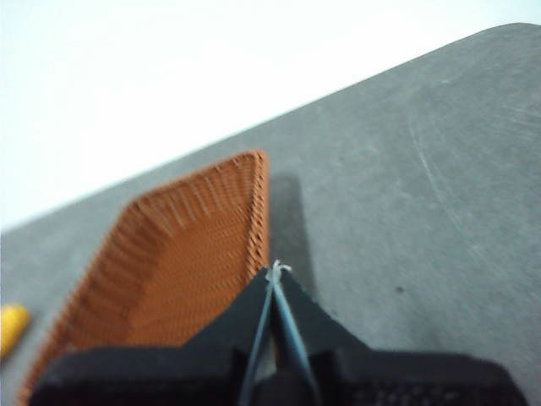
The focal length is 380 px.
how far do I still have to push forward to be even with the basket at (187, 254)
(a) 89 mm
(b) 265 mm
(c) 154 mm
b
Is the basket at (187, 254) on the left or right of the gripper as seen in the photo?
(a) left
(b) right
a
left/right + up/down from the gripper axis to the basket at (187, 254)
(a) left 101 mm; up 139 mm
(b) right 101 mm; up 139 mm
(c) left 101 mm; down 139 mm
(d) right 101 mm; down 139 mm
c
